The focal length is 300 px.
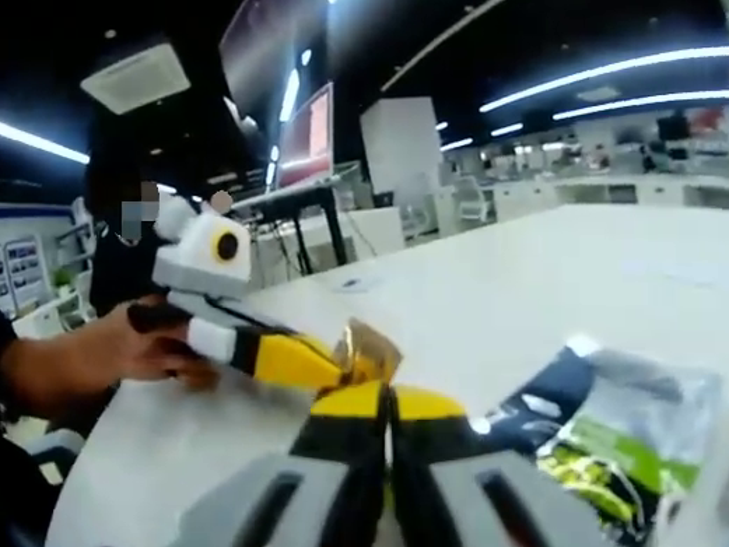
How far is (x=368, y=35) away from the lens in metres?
2.506

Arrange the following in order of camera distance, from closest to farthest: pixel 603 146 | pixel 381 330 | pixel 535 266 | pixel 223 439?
pixel 223 439 → pixel 381 330 → pixel 535 266 → pixel 603 146

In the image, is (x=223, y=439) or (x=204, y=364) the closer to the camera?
(x=223, y=439)

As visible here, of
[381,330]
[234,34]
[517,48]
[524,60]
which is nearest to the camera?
[381,330]

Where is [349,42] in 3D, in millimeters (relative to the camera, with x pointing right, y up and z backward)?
(-239, 2657, -2625)

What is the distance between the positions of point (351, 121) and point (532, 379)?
586.9cm

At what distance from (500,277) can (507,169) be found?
5.275m

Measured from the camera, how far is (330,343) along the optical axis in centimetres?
27.6

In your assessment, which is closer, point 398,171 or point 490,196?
point 490,196

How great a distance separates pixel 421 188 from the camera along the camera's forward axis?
439.3 centimetres

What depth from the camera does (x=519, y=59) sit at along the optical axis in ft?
9.757

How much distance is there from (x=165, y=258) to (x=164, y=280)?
0.017 meters

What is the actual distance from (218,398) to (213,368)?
26mm

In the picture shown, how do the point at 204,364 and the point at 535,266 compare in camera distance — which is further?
the point at 535,266

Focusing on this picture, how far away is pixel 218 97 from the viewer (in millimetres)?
2930

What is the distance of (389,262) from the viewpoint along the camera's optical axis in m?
0.546

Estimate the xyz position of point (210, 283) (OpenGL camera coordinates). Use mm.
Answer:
(-118, -9, -204)

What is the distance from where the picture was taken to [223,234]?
208 mm

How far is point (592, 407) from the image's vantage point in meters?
0.103

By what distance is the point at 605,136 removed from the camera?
3578 millimetres

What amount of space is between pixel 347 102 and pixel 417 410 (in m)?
5.488

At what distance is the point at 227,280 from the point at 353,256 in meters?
1.836

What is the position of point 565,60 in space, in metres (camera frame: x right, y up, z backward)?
(2.908, 3.124, -2.676)
